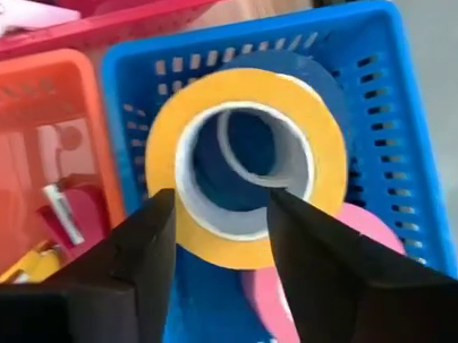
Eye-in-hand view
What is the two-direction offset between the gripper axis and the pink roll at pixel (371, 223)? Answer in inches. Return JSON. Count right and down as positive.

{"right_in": 2.2, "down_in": 0.8}

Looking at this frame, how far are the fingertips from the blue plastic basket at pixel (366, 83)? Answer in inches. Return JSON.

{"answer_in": 3.3}

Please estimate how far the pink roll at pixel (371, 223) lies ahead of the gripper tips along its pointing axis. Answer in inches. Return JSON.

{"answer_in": 0.8}

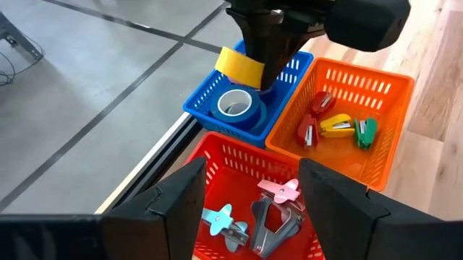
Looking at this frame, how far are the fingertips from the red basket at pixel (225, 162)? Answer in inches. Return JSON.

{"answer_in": 7.1}

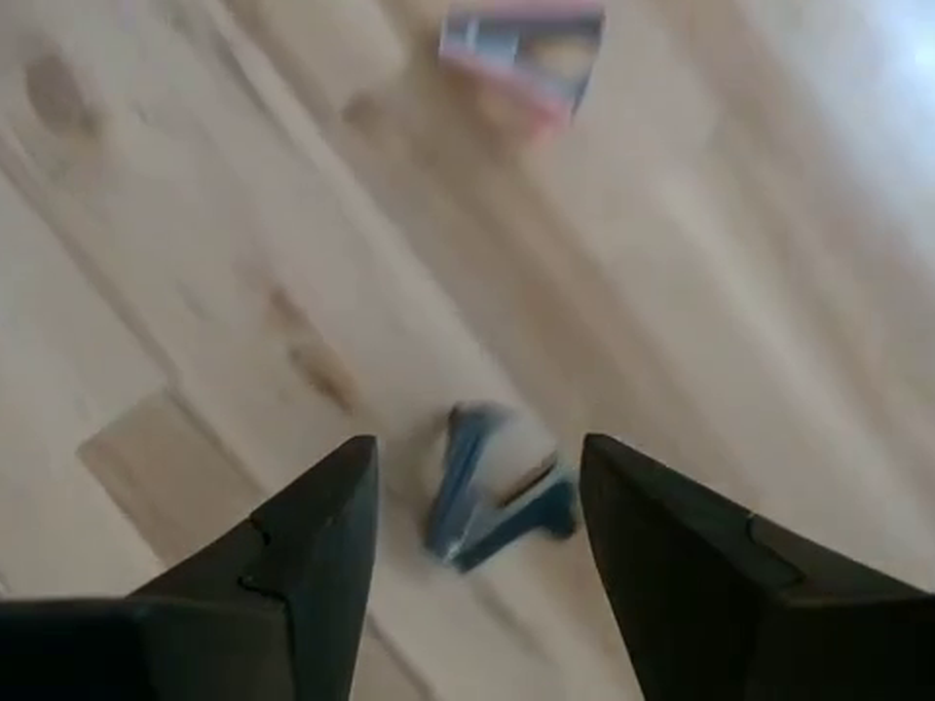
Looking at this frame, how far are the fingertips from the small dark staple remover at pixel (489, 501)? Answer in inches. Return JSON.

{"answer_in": 4.6}

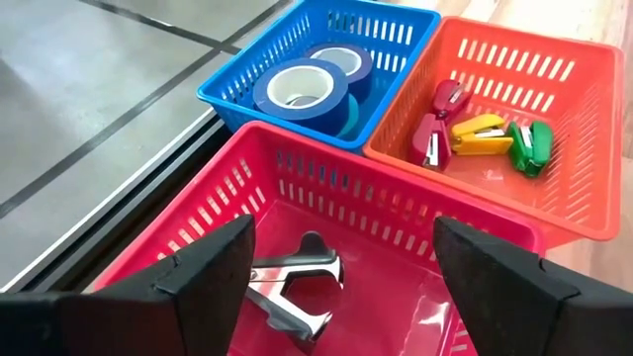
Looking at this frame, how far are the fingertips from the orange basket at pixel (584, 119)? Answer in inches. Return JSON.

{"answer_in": 7.2}

